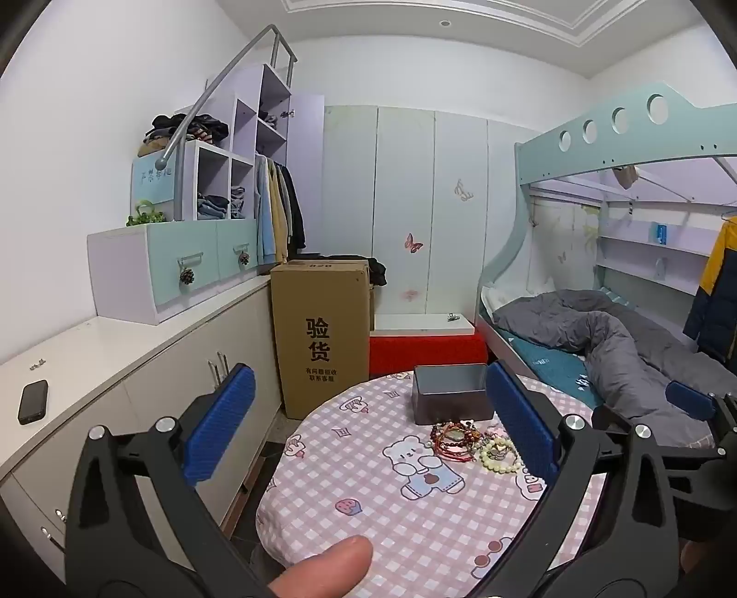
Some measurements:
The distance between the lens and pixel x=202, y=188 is 103 cm.
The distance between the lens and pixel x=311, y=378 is 134 cm.
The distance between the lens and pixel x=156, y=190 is 78 cm.
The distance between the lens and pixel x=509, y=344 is 142 cm.
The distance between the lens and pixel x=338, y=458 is 36 cm.
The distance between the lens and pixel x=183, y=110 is 95 cm.
